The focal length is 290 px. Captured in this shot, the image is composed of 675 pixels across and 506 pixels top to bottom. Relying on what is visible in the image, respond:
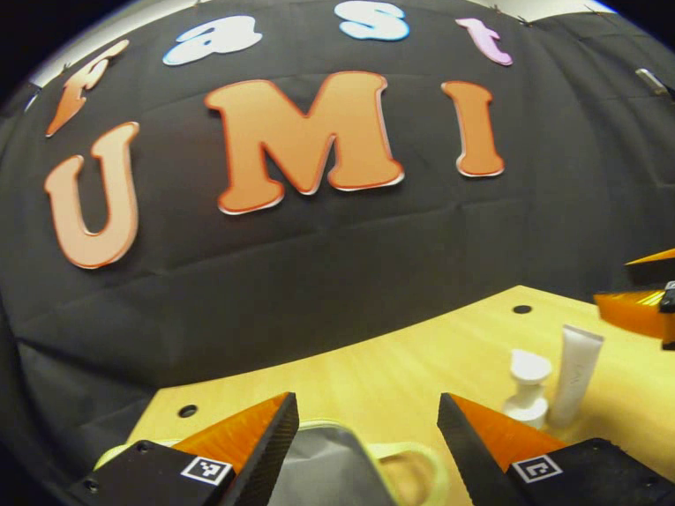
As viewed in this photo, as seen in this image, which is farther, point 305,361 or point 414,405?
point 305,361

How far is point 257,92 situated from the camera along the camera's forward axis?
46.8 centimetres

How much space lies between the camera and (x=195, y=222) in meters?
0.515

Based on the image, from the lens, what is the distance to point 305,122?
0.513 m

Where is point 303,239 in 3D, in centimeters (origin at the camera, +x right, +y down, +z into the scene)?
(-7.0, -3.3, 58.2)

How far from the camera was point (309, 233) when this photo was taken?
58.4 cm

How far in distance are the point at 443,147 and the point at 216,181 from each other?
1.686ft

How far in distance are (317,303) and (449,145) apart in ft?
1.760

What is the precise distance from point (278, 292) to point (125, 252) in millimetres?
365

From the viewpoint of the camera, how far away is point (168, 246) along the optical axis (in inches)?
20.09

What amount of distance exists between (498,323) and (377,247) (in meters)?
0.381

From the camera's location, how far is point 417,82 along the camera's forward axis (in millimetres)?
555

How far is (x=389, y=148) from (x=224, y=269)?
1.489 feet

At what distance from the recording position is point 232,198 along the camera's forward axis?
0.521 meters

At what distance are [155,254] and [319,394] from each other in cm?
47.6

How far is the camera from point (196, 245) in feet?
1.723

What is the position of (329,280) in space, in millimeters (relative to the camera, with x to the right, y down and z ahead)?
(-18, 68, 614)

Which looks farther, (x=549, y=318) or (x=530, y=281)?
(x=530, y=281)

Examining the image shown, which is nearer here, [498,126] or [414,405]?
[414,405]

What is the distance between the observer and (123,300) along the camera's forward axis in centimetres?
50.3

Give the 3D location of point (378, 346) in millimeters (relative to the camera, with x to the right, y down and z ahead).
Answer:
(99, 258, 649)
